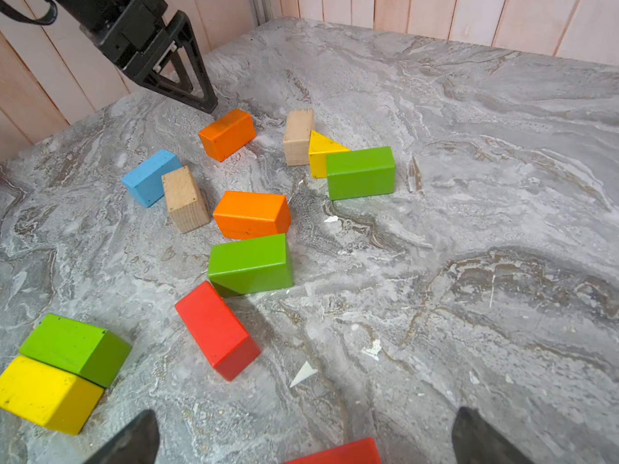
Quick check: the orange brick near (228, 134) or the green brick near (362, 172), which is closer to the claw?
green brick
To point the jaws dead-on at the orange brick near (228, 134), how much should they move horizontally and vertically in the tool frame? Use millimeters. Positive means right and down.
(-96, -49)
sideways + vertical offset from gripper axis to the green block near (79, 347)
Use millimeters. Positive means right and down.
(-156, 55)
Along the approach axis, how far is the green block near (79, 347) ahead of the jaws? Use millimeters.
92
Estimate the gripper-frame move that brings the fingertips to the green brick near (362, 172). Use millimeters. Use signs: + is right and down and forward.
(46, -31, 206)
